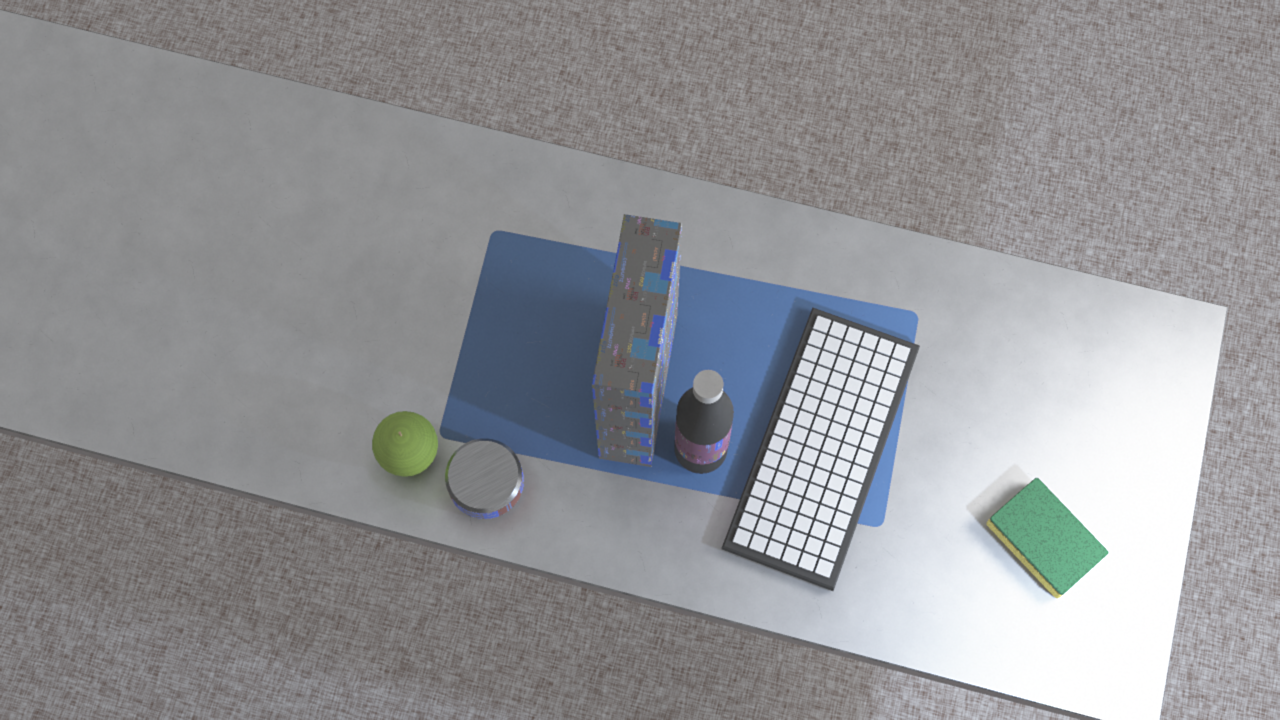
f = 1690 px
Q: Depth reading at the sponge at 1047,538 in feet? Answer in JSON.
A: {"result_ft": 6.0}
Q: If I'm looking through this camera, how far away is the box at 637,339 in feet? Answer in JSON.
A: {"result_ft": 5.4}
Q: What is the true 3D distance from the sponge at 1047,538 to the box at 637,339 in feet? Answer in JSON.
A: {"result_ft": 1.7}
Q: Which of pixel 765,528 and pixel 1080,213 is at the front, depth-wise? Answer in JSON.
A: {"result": "pixel 765,528"}
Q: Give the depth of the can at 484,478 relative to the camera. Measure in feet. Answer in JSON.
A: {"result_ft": 6.1}
